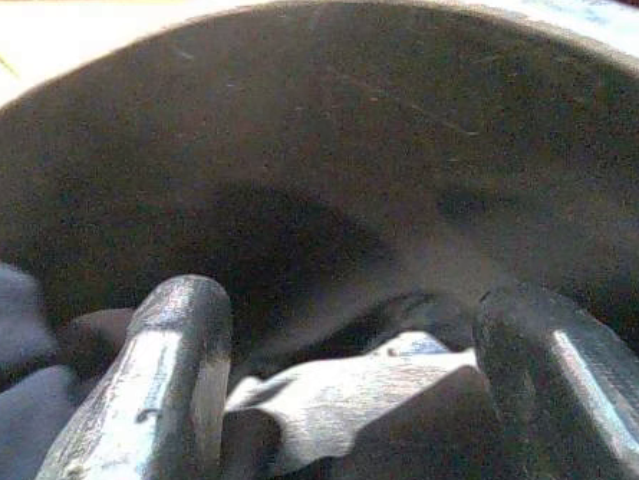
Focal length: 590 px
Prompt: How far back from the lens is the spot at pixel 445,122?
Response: The depth of the spot at pixel 445,122 is 14.8 centimeters.

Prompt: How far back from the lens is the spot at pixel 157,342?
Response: The depth of the spot at pixel 157,342 is 7.0 centimeters.

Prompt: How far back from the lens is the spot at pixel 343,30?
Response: The depth of the spot at pixel 343,30 is 14.5 centimeters.

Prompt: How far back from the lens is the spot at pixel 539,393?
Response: The depth of the spot at pixel 539,393 is 7.5 centimeters.

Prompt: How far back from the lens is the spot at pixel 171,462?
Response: The depth of the spot at pixel 171,462 is 5.8 centimeters.

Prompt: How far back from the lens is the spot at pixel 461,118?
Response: The depth of the spot at pixel 461,118 is 14.3 centimeters.

